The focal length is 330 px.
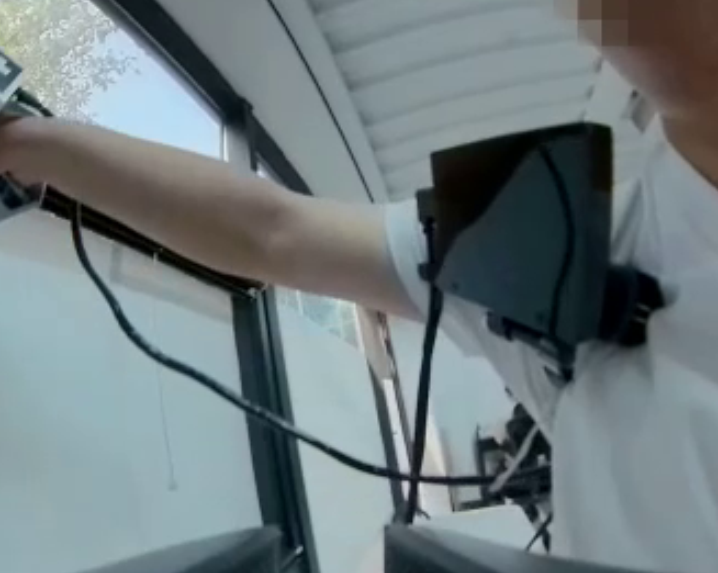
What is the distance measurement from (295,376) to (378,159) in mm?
1346

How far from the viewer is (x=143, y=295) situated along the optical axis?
0.52 meters

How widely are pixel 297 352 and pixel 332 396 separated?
311 millimetres

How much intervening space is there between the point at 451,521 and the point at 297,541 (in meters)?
1.13

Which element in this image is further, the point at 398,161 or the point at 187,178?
the point at 398,161

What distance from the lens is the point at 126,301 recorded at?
0.48m

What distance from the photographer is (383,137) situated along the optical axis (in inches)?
68.00

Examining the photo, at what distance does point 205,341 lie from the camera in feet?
2.10

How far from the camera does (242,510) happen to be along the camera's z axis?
539mm

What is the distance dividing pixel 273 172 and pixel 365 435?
4.317 ft

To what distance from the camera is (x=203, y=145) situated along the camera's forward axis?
1.00 m

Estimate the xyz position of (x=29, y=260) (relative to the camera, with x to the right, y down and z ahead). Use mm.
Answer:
(-446, -63, 333)

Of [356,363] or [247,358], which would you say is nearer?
[247,358]

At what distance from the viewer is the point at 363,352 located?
2016 mm

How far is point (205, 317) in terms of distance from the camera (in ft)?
2.20

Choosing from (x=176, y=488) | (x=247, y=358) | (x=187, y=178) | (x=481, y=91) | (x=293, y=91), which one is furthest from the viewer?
(x=481, y=91)

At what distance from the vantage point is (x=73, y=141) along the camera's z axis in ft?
0.76

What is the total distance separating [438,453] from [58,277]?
2.63m

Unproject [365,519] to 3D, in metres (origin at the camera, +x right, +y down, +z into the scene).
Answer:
(0.054, 0.958, 1.160)

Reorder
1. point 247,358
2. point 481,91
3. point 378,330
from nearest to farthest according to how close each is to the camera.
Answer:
1. point 247,358
2. point 481,91
3. point 378,330

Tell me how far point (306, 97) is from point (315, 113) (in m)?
0.08

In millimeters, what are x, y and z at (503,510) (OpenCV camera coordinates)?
(743, 1034, 1321)

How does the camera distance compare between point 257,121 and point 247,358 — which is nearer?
point 247,358
